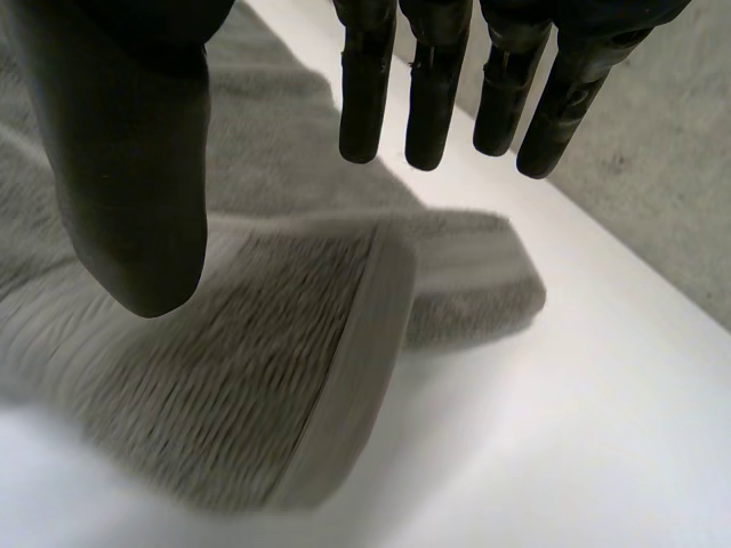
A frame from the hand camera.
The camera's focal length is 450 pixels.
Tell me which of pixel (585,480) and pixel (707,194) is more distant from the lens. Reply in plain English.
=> Pixel (707,194) sits farther back.
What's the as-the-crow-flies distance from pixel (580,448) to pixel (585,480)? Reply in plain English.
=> ~2.4 cm
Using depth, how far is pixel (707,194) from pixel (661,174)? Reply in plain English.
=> About 5.4 cm, straight-line.
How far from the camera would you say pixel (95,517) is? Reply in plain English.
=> 18.6 cm or so.
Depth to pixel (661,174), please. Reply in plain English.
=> Close to 54.9 cm.
